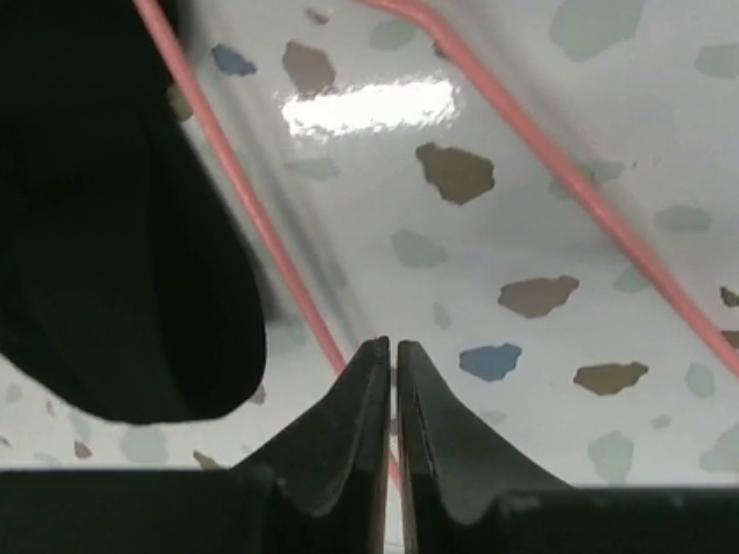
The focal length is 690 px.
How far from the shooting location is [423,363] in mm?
128

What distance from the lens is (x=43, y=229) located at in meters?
0.181

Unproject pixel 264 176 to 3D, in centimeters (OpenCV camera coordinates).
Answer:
(-2.8, -2.7, 18.7)

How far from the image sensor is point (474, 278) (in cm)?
18.1

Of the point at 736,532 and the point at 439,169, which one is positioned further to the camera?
the point at 439,169

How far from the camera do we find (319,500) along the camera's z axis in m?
0.069

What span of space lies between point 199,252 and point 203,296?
1.3 centimetres

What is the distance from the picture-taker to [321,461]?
0.276ft

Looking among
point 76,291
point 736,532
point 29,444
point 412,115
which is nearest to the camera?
point 736,532

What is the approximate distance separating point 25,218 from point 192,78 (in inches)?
2.35

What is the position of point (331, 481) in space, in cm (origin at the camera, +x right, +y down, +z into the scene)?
(-0.4, 2.3, 7.8)

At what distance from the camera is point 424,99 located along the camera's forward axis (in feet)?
0.525

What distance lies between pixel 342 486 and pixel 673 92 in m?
0.111

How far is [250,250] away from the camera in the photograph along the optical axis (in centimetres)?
20.2

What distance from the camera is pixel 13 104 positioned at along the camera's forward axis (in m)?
0.174

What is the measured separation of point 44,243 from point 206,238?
0.134 ft

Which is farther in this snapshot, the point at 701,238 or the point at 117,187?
the point at 117,187

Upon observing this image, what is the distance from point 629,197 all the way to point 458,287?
0.164ft

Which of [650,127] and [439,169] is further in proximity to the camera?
[439,169]

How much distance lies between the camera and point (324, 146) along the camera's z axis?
175mm

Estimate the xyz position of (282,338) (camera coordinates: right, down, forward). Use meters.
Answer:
(-0.027, 0.019, 0.216)

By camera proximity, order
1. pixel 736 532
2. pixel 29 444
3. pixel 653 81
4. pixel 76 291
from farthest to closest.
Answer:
pixel 29 444 → pixel 76 291 → pixel 653 81 → pixel 736 532

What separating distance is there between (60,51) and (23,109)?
0.019 m
